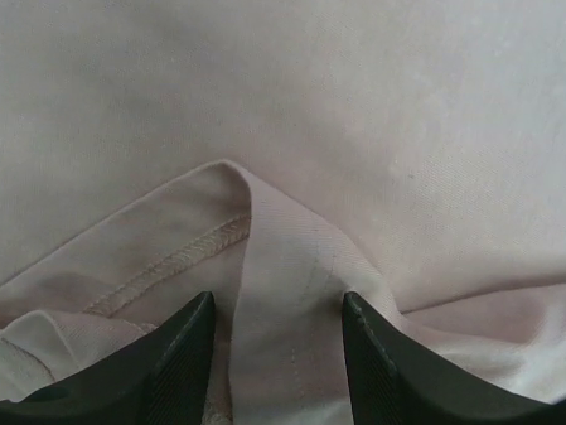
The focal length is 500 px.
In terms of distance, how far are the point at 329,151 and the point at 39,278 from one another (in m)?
0.091

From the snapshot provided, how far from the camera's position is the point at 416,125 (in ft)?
0.486

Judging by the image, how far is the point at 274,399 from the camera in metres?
0.147

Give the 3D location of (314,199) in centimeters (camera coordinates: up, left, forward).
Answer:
(0.4, -0.9, 14.9)

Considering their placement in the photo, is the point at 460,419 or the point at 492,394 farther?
the point at 492,394

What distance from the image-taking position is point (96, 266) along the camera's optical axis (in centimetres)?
14.3

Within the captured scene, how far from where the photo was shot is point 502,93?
0.150 meters

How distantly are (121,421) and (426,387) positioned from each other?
0.046 metres

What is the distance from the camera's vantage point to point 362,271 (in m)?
0.149

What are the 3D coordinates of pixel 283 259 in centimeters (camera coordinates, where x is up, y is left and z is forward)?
(-1.4, 0.0, 14.3)

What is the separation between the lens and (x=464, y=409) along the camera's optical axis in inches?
2.51

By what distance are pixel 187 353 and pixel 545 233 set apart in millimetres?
127

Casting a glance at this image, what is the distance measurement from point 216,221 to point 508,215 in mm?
95

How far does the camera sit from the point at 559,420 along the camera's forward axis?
0.037m

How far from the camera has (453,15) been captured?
0.464 feet

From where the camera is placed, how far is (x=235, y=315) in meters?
0.143

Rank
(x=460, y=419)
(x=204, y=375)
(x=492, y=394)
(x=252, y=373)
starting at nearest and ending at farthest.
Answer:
(x=460, y=419)
(x=492, y=394)
(x=204, y=375)
(x=252, y=373)

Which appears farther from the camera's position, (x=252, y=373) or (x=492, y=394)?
(x=252, y=373)

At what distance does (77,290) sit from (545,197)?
0.492ft

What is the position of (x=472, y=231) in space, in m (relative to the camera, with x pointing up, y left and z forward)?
(-0.006, -0.061, 0.161)

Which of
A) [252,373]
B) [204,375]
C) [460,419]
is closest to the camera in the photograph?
[460,419]

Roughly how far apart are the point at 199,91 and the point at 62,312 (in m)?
0.073
